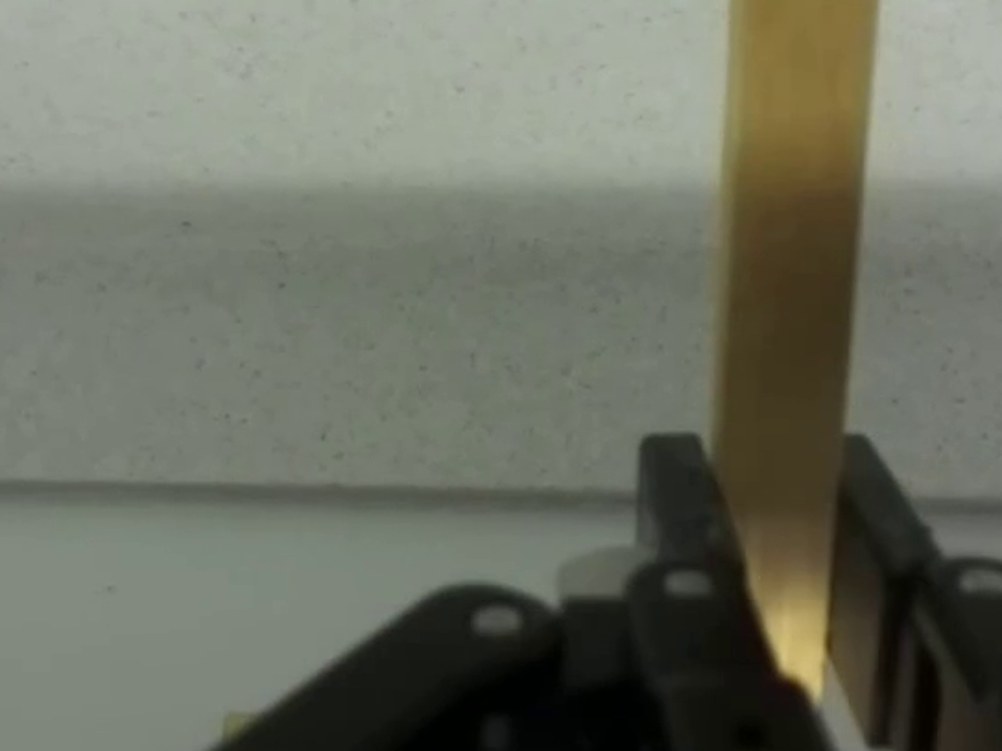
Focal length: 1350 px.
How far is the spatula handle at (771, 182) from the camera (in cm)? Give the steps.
Physical span ≈ 1.4 cm
Endpoints: (721, 179), (861, 189)
Apparent span = √((861 − 721)² + (189 − 179)²) = 140 px
Distance = focal length × physical span ÷ apparent span = 1350 × 1.4 ÷ 140 = 13.5 cm
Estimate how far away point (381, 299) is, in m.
0.508
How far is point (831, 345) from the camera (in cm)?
14.5
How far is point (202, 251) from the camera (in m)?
0.522
